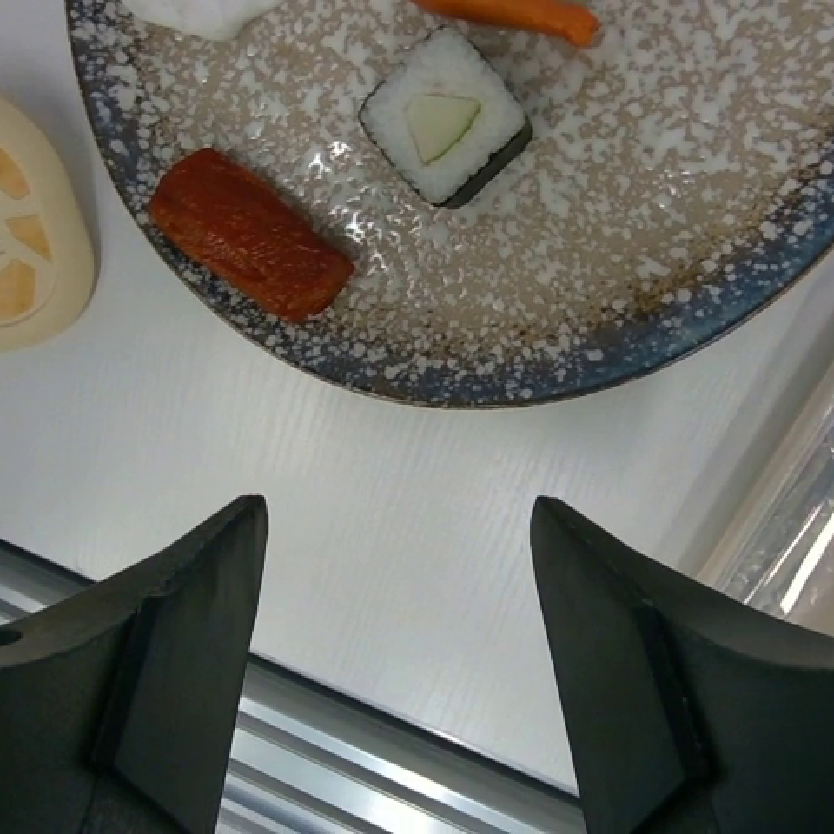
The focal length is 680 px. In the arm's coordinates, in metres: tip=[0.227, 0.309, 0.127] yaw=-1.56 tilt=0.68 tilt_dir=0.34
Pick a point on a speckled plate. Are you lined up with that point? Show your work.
Speckled plate: at (713, 146)
Spot straight below the gripper: (468, 419)
Offset right in the picture ≈ 0.073 m
Offset up in the picture ≈ 0.088 m
Picture right, in the arm's axes = (cos(yaw), sin(yaw)) = (cos(-1.56), sin(-1.56)) = (0.011, -1.000)
Picture up, in the arm's axes = (-sin(yaw), cos(yaw)) = (1.000, 0.011)
Move = offset right * picture right + offset up * picture up = 0.073 * (0.011, -1.000) + 0.088 * (1.000, 0.011) = (0.089, -0.072) m
Goal = tip + move = (0.227, 0.309) + (0.089, -0.072) = (0.316, 0.237) m
Distance to move = sqrt(0.089^2 + (-0.072)^2) = 0.114 m
Lined up (within 0.02 m)? 0.114 >= 0.02, so no
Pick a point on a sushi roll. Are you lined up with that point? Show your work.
Sushi roll: at (445, 120)
Spot straight below the gripper: (468, 419)
Offset right in the picture ≈ -0.006 m
Offset up in the picture ≈ 0.095 m
Picture right, in the arm's axes = (cos(yaw), sin(yaw)) = (cos(-1.56), sin(-1.56)) = (0.011, -1.000)
Picture up, in the arm's axes = (-sin(yaw), cos(yaw)) = (1.000, 0.011)
Move = offset right * picture right + offset up * picture up = -0.006 * (0.011, -1.000) + 0.095 * (1.000, 0.011) = (0.095, 0.007) m
Goal = tip + move = (0.227, 0.309) + (0.095, 0.007) = (0.322, 0.316) m
Distance to move = sqrt(0.095^2 + 0.007^2) = 0.095 m
Lined up (within 0.02 m)? 0.095 >= 0.02, so no
